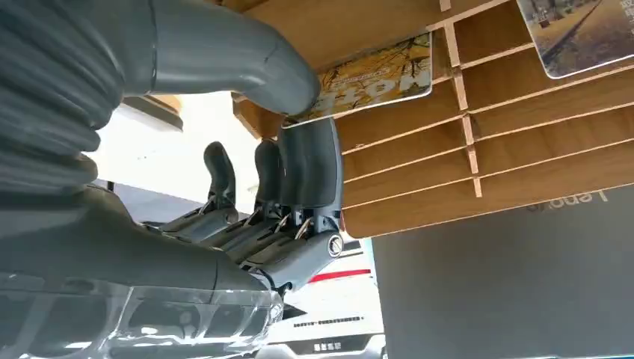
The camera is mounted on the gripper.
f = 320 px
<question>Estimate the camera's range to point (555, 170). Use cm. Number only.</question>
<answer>19.9</answer>
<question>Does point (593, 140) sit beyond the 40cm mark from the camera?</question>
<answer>no</answer>
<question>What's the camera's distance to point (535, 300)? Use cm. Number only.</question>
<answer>25.8</answer>
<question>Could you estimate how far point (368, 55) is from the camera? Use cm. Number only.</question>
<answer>13.6</answer>
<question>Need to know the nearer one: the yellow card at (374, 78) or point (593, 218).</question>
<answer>yellow card at (374, 78)</answer>
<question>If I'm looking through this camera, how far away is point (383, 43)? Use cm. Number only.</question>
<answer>13.3</answer>
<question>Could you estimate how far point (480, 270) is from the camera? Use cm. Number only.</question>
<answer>28.3</answer>
